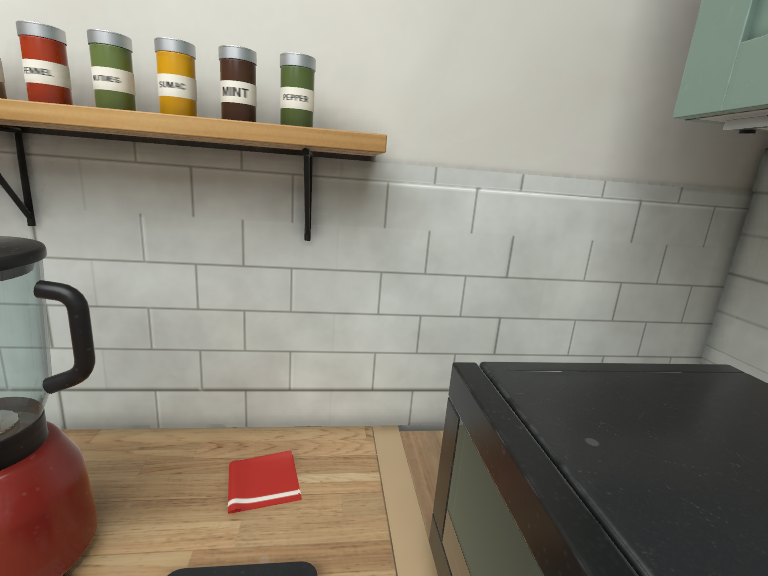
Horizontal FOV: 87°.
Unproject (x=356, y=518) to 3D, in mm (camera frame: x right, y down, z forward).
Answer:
(-38, 321, 566)

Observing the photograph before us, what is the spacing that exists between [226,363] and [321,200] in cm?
32.4

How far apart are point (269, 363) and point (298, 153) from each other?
1.168ft

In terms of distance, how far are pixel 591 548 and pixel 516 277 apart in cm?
53.6

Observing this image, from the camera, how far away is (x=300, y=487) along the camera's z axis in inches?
24.13

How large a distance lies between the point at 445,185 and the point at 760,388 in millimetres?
471

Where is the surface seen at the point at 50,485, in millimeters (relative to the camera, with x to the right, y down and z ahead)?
(-354, 210, 432)

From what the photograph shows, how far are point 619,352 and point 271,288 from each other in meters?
0.673

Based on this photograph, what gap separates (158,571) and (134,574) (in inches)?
0.99

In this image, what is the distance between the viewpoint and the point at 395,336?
2.388 ft

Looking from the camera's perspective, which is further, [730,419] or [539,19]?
[539,19]

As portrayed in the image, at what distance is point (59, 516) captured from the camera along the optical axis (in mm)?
439

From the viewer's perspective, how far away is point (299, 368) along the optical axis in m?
0.721

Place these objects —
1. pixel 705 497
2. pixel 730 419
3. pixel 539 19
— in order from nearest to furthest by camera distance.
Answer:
1. pixel 705 497
2. pixel 730 419
3. pixel 539 19

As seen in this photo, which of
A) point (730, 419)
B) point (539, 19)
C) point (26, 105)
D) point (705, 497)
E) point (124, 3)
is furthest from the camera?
point (539, 19)

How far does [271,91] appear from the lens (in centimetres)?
59.7

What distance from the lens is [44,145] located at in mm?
576

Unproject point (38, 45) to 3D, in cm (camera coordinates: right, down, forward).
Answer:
(-40.1, -28.1, 47.2)

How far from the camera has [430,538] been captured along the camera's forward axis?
512 millimetres

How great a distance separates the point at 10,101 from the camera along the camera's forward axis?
0.443 metres

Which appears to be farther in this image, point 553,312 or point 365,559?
point 553,312

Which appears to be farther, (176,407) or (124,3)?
(176,407)

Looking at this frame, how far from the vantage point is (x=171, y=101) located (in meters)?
0.504
